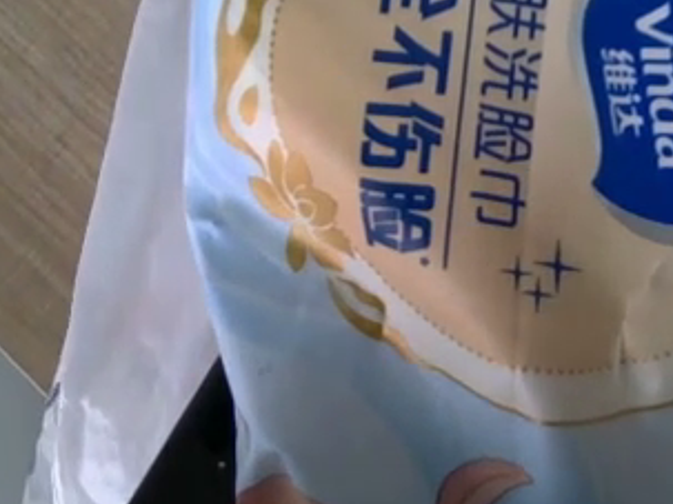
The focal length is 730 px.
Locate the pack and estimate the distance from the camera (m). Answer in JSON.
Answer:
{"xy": [587, 156], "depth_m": 0.061}

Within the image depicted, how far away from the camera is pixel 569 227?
6.1cm

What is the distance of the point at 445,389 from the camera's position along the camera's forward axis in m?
0.07

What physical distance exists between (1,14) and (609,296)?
0.23 meters

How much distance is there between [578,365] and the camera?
6.2 cm

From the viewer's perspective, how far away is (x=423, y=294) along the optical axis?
0.212 ft

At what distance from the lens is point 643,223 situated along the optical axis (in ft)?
0.20

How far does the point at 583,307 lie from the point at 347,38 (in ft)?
0.10

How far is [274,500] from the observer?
74 millimetres

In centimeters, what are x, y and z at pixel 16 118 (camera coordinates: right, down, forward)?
(-9.6, -4.1, 24.0)

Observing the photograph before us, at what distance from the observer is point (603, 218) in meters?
0.06

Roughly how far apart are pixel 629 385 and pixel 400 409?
2.1 centimetres

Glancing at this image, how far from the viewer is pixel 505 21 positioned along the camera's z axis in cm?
6.2

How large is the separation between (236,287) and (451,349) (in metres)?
0.02

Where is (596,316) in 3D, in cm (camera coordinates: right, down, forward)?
(2.3, 0.6, 6.1)
